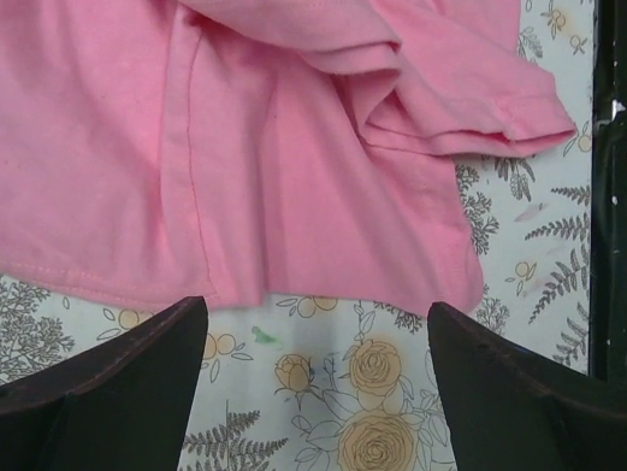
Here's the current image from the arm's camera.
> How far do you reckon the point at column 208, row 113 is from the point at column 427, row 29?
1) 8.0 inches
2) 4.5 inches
2)
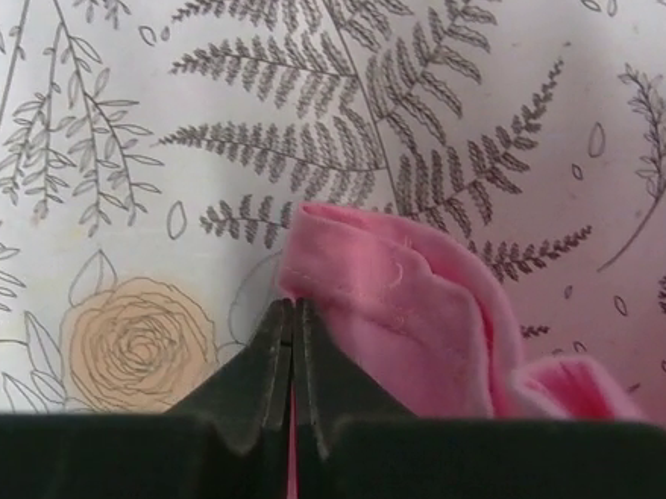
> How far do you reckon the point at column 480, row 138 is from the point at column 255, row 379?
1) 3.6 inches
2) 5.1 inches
1)
